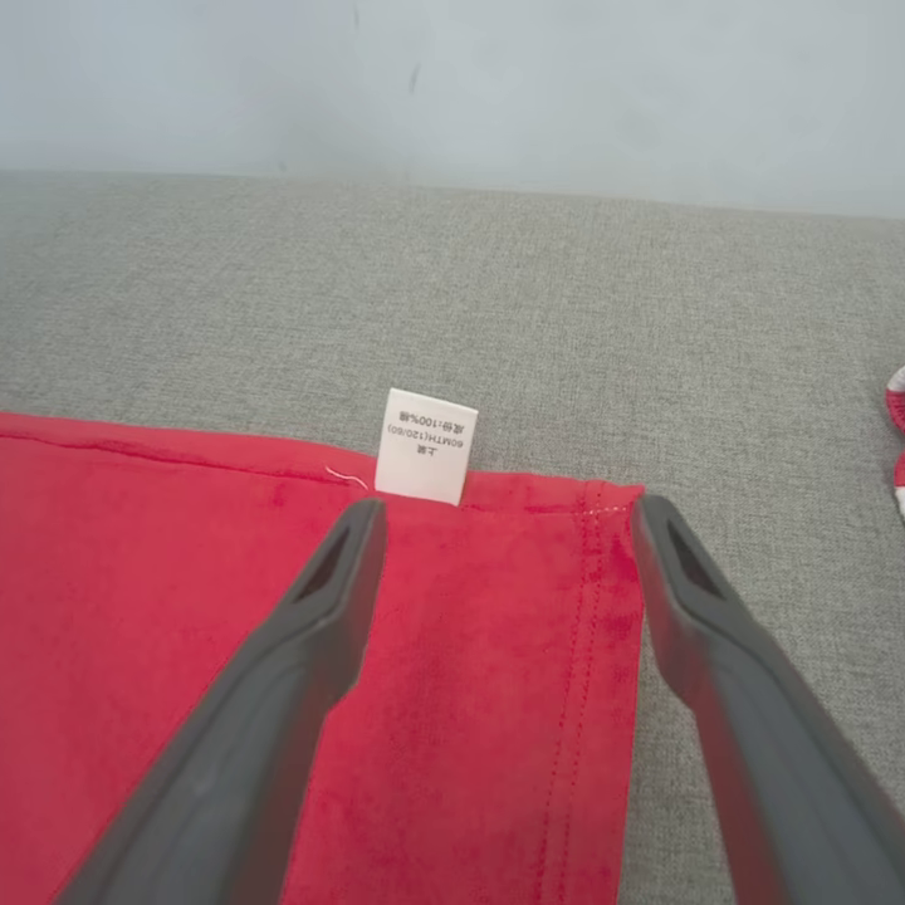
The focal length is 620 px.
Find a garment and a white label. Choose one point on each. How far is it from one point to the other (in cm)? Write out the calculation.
Garment: at (40, 567), depth ≈ 17.6 cm
White label: at (427, 449), depth ≈ 17.6 cm
Offset in the image plane ≈ 11.8 cm
Depth offset = 17.6 - 17.6 = 0.0 cm
Distance = sqrt(offset in the image plane^2 + depth offset^2) = sqrt(11.8^2 + 0.0^2) = 11.8 cm
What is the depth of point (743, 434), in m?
0.213
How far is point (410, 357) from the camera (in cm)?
23.2
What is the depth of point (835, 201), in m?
0.434
